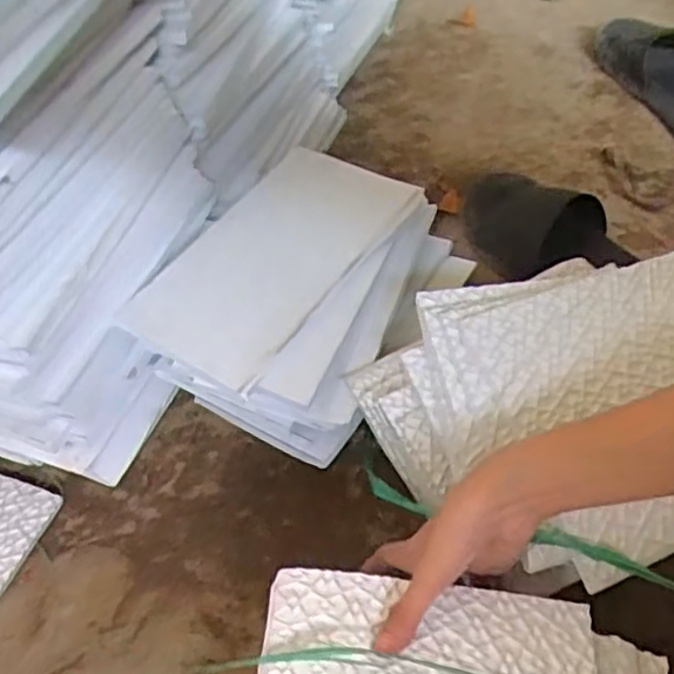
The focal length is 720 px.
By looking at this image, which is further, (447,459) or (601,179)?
(601,179)

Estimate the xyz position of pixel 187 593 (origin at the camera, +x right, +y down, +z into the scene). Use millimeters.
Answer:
(-116, 199, 559)

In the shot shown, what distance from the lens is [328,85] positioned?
912 millimetres

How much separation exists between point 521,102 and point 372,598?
0.73 metres

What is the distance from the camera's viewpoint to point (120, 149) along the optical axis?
58.3 cm

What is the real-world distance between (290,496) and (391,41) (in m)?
0.73

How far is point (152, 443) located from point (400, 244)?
29.5cm

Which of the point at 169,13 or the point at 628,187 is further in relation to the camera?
the point at 628,187

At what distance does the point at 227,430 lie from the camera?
0.65 meters

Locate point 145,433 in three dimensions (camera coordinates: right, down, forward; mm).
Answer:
(-170, 86, 637)

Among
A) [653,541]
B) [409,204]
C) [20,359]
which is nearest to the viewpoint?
[653,541]

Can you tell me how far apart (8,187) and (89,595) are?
12.24 inches

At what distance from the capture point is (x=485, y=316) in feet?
1.60

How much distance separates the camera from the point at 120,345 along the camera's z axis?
1.951 feet

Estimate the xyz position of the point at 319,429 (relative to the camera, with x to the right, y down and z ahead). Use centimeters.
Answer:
(-1.4, 7.5, 58.7)

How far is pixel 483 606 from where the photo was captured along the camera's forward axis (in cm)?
41.8

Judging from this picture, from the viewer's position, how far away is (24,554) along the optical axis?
58.5 centimetres

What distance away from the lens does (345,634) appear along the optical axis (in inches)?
15.86

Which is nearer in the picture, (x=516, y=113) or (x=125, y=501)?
(x=125, y=501)

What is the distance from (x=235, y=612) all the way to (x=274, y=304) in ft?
0.85

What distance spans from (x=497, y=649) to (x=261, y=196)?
434 mm

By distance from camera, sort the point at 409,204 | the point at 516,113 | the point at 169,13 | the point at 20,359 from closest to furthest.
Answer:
the point at 20,359 < the point at 169,13 < the point at 409,204 < the point at 516,113

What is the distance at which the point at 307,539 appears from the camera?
0.58 metres
